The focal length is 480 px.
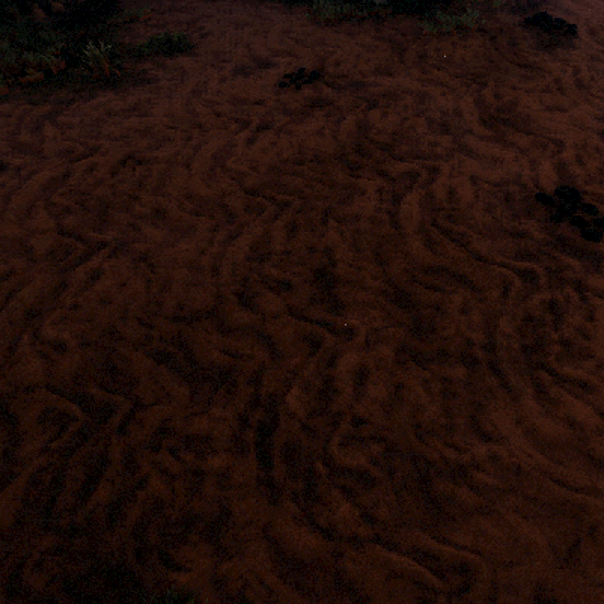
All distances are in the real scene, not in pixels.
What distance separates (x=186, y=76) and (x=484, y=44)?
12.8 feet

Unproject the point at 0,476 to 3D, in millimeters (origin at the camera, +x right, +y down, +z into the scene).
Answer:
(-1440, 827, 2708)

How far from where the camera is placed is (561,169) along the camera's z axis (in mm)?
4053

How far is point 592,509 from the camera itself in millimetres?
2257

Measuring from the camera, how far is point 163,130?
15.7 feet

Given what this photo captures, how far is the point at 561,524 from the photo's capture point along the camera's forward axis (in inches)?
88.9

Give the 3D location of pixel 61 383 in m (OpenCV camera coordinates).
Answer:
(-1.33, 0.43, 3.03)

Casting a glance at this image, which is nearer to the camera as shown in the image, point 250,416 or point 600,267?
point 250,416

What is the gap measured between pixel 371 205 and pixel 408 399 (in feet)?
5.74

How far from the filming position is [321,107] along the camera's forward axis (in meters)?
4.99

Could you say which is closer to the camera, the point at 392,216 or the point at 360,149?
the point at 392,216

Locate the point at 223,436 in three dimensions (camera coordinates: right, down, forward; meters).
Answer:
(-0.39, 0.68, 2.71)

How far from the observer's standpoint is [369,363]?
2871 millimetres

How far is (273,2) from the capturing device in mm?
7262

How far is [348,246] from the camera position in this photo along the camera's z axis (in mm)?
3569

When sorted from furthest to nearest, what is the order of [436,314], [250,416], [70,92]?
[70,92] → [436,314] → [250,416]

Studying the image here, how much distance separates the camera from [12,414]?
2915 mm

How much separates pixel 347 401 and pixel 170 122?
358 centimetres

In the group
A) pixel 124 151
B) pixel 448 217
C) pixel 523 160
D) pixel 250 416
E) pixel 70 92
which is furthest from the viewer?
pixel 70 92

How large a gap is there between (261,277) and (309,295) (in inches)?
15.0

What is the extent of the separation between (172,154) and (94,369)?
7.42 ft

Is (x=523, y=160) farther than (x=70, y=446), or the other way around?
(x=523, y=160)

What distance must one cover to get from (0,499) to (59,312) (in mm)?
1145
